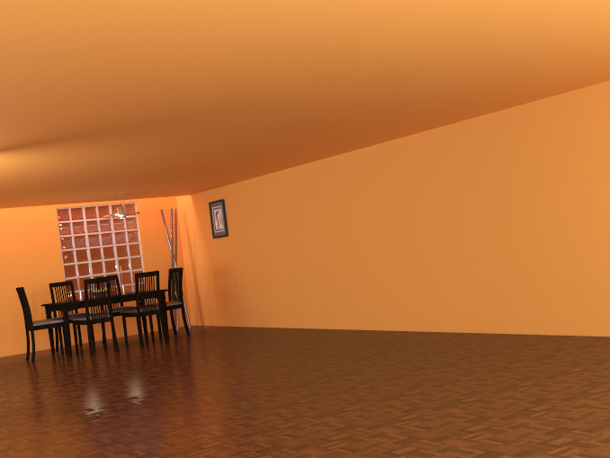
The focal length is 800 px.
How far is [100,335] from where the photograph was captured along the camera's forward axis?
389 inches

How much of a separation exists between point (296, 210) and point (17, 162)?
136 inches

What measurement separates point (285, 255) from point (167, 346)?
1611 mm

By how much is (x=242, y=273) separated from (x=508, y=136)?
4.19m

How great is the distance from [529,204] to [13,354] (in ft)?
20.5

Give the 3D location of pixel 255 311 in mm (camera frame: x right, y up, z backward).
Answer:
(-586, -970, -9306)

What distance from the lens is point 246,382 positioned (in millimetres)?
5320

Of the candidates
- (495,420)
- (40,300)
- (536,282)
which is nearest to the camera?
(495,420)

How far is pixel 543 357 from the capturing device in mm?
5052

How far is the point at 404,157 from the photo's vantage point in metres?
7.10

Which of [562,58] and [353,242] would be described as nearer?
[562,58]

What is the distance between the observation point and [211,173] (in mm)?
8019

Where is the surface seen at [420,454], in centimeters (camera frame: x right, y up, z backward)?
(45, -88, -312)

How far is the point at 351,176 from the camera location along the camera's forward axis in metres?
7.70

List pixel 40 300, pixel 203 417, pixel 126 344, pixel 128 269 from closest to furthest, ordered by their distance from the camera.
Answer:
pixel 203 417
pixel 126 344
pixel 40 300
pixel 128 269

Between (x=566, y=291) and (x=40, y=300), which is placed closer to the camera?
(x=566, y=291)

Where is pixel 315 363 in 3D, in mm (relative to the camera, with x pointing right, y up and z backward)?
(74, -990, -5842)

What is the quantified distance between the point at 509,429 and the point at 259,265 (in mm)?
5955

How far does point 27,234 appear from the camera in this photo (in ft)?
31.1

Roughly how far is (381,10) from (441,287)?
13.4 feet

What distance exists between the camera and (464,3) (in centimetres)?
315

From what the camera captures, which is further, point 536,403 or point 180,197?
point 180,197

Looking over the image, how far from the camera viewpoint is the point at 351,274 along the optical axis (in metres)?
7.82
